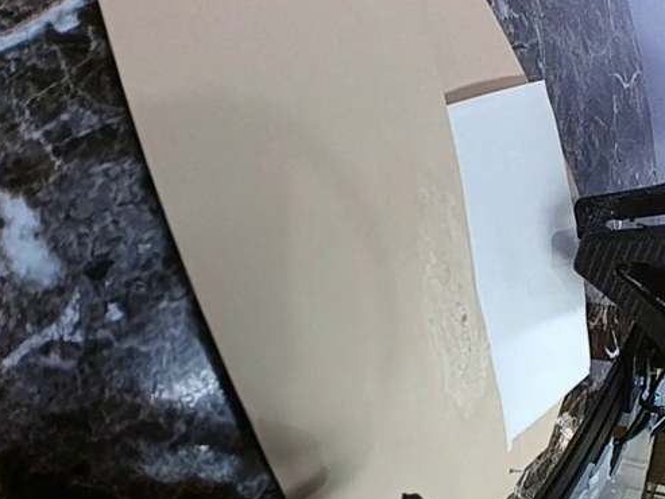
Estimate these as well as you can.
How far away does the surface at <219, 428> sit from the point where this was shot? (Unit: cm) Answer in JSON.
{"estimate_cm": 8.7}

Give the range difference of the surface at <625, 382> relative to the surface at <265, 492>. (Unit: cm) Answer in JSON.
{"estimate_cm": 25.1}

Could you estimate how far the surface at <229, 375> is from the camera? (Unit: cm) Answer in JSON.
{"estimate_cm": 8.8}

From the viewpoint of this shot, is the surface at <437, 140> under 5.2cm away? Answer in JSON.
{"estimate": false}

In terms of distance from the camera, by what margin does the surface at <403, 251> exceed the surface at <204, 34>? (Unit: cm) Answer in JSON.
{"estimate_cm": 3.6}

